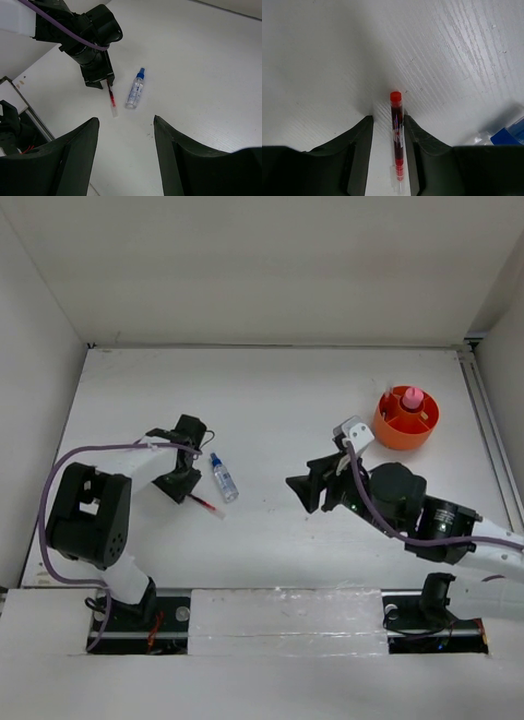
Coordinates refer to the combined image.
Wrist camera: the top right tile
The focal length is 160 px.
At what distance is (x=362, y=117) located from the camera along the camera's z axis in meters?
0.15

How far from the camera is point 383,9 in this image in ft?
0.34

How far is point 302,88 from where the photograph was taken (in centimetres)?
13.3

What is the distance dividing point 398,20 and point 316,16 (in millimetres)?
55

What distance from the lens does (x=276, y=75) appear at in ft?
0.42

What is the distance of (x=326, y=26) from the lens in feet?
0.36

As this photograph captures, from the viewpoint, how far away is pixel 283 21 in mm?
108

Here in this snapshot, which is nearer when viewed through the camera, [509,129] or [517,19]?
[517,19]

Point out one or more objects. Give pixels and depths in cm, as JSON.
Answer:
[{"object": "thin red pen", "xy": [397, 130], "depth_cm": 14.9}]

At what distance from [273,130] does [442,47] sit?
174 millimetres

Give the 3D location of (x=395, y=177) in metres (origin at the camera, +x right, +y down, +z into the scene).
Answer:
(0.001, 0.094, 0.194)

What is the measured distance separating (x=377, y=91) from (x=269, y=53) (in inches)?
3.35

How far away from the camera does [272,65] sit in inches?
4.85

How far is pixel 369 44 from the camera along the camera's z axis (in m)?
0.12

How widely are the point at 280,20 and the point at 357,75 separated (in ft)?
0.20

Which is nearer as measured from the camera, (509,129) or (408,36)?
(408,36)

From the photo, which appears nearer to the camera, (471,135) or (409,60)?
(409,60)

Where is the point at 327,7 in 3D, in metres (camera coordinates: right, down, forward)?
(-0.043, -0.060, 0.104)
